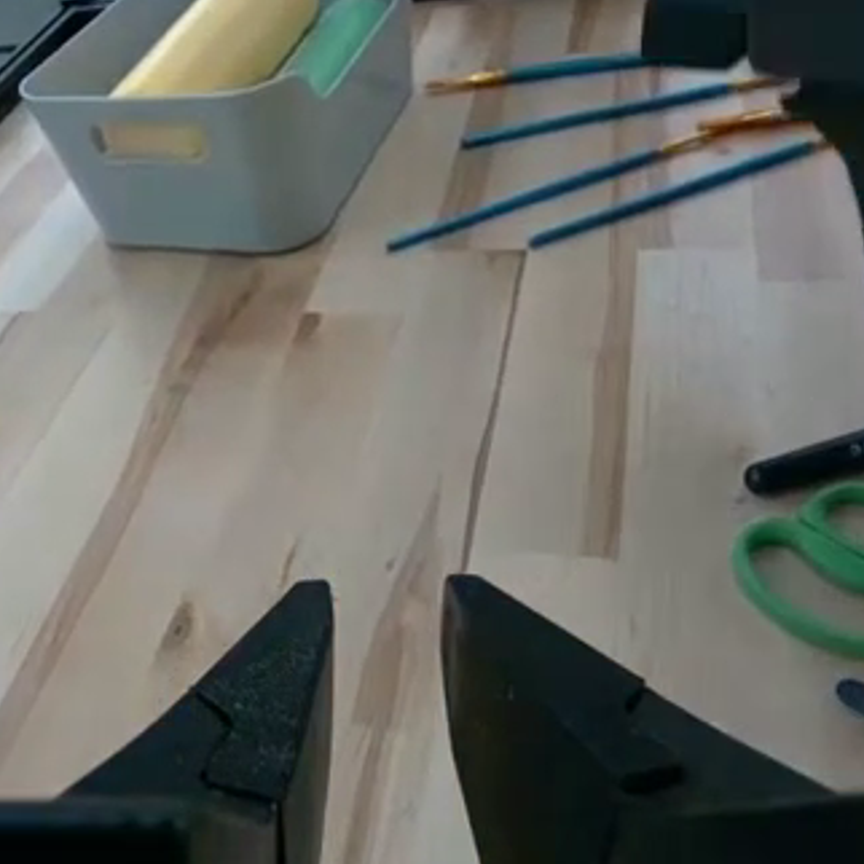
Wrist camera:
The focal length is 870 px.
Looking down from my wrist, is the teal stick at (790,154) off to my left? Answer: Nope
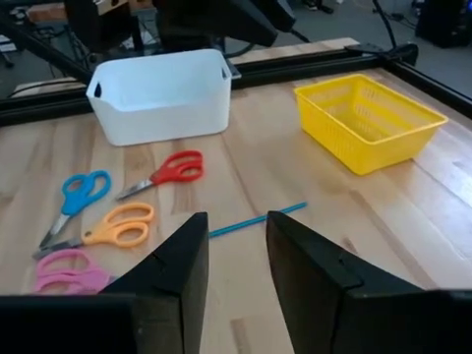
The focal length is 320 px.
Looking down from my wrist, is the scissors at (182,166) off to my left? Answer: Yep
